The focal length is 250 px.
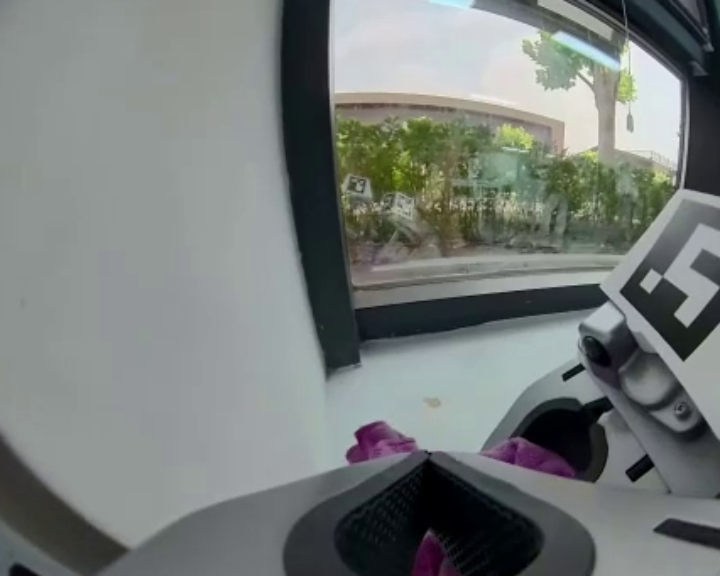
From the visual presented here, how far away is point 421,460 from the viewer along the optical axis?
3.39 inches

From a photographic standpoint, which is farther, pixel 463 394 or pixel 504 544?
pixel 463 394

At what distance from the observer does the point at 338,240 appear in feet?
0.829

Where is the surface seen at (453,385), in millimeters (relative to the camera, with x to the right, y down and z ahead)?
(98, 105, 248)

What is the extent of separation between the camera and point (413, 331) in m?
0.346

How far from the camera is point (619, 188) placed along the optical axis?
1.209 feet

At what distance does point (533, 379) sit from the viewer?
23.2 centimetres

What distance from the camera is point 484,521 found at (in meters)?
0.052

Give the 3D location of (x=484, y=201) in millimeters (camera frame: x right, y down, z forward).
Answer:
(199, -151, 389)

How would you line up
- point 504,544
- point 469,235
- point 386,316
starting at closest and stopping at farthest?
point 504,544 → point 386,316 → point 469,235

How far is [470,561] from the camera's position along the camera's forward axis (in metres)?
0.053

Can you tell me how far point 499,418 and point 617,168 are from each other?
0.590 metres

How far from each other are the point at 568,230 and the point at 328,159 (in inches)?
18.27

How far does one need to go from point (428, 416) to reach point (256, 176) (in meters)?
0.237

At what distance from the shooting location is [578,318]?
331 millimetres

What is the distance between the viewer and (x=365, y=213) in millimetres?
394

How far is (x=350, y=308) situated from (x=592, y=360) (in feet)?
0.741

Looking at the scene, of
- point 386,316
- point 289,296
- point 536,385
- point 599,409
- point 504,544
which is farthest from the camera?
point 386,316

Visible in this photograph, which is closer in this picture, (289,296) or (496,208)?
(289,296)

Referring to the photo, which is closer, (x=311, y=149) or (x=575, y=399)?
(x=575, y=399)

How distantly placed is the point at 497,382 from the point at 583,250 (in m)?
0.408

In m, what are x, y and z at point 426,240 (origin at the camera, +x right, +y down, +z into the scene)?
(0.106, -0.079, 0.408)

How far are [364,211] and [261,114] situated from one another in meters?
0.239
